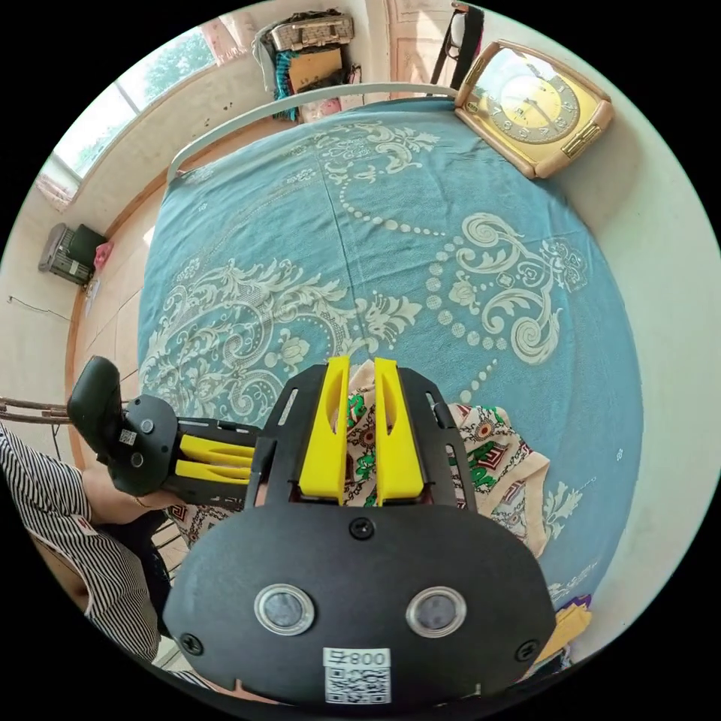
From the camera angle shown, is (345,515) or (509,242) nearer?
(345,515)

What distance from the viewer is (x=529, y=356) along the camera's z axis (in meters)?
0.266

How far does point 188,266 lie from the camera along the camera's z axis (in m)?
0.317

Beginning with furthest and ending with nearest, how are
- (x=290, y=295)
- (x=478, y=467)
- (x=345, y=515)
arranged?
(x=290, y=295), (x=478, y=467), (x=345, y=515)

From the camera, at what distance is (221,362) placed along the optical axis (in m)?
0.292

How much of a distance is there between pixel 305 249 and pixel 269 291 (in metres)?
0.091

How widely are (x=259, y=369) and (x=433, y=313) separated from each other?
0.266 metres

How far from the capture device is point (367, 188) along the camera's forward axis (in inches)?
12.45

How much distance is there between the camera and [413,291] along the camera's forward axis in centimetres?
28.9

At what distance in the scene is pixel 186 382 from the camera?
0.953ft

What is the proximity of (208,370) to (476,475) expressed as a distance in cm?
44.5

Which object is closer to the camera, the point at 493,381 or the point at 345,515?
the point at 345,515

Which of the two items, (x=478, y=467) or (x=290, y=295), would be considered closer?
(x=478, y=467)

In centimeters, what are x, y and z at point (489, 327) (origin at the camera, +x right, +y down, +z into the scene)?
(18.6, -5.7, 27.6)

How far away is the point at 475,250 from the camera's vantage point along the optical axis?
0.290m

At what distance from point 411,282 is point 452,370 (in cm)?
14.1

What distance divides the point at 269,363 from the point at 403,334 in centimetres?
19.8

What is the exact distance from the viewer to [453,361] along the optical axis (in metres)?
0.276

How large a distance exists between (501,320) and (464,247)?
0.134 meters

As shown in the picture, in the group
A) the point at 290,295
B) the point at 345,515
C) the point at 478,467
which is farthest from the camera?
the point at 290,295

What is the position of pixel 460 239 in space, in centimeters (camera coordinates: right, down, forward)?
(16.1, -21.2, 29.3)

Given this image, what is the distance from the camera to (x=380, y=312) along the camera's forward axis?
289 millimetres

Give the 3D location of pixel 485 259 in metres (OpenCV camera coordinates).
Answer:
(0.201, -0.176, 0.287)
